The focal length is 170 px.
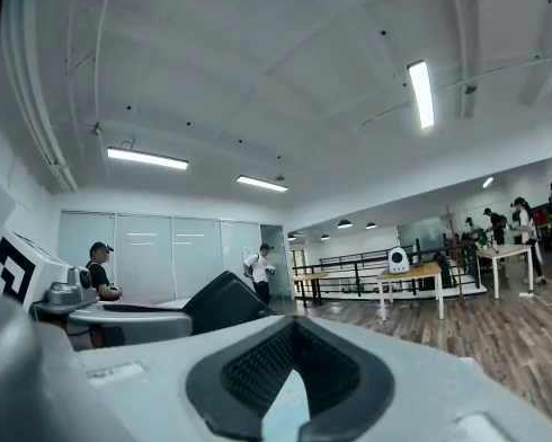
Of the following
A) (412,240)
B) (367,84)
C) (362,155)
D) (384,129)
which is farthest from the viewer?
(412,240)

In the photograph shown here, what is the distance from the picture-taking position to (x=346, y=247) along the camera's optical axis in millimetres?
6685

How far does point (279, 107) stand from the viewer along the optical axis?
2583 mm

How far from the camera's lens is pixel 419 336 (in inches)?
53.84

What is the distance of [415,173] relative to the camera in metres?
2.737

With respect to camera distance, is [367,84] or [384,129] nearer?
[367,84]

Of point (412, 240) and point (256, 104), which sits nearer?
point (256, 104)

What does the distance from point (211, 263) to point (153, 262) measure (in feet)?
3.769

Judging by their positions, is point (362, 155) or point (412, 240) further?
point (412, 240)

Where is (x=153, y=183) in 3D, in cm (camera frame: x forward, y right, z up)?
(317.3, -255.1, 80.0)

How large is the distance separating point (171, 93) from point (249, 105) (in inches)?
47.72

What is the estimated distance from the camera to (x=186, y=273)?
3.103m

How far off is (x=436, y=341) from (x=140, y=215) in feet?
16.297

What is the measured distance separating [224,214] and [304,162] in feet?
7.863

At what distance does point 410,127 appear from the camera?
2722 millimetres

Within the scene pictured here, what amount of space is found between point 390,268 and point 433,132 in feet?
9.824

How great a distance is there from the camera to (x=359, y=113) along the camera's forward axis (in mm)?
2618

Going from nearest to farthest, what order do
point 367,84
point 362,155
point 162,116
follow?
point 367,84 → point 162,116 → point 362,155

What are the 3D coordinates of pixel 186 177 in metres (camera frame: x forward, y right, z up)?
(3.652, -2.043, 0.991)

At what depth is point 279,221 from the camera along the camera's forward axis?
16.638 ft

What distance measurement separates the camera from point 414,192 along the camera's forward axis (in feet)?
9.023

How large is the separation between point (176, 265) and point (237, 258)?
1363 mm

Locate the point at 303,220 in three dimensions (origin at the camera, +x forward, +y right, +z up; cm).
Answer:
(484.0, 79.5, 1.9)
